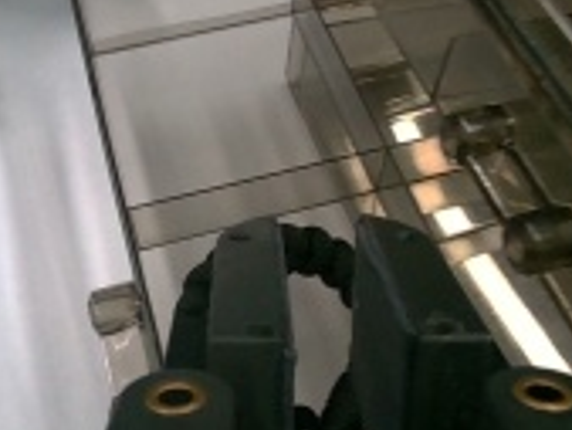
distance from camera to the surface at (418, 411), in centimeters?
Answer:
8 centimeters.
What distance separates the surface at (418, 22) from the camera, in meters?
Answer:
About 0.17 meters.
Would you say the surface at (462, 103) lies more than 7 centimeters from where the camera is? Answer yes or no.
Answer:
Yes.
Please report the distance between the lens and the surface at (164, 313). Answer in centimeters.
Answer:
It's roughly 21 centimeters from the lens.
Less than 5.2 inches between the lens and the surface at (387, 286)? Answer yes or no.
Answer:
Yes.
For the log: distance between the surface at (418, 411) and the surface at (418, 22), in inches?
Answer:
4 inches or so.
